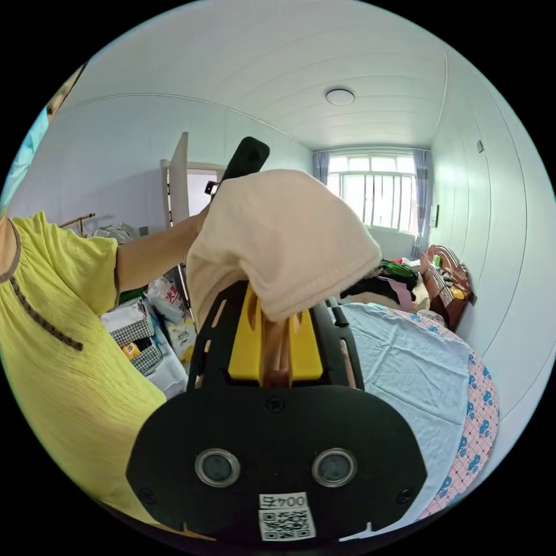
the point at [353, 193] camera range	347.1 cm
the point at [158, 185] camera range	157.2 cm
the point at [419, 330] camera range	76.6 cm
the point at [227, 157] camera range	210.2 cm
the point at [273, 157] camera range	272.7 cm
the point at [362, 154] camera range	290.3 cm
